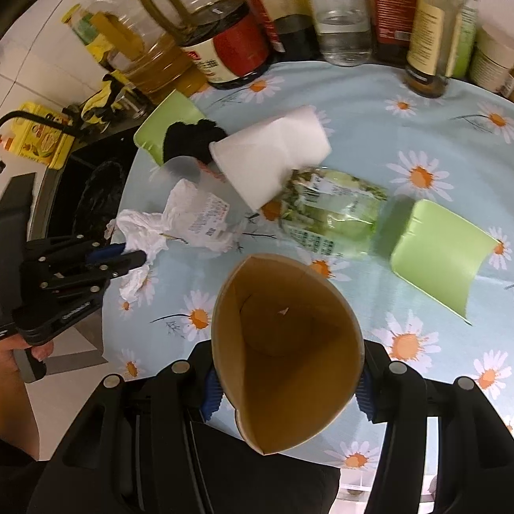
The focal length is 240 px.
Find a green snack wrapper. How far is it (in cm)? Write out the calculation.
Pixel: (330, 221)
Opposite edges: (279, 195), (376, 228)
Size in pixels = sqrt((376 - 279)^2 + (228 - 195)^2) = 102 px
Real size ≈ 8.3 cm
Depth = focal length * real size / size in pixels = 240 * 8.3 / 102 = 19.5 cm
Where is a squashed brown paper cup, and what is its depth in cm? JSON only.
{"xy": [286, 348], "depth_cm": 11.6}
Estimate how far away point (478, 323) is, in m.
0.166
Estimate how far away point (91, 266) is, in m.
0.163
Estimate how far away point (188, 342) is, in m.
0.238
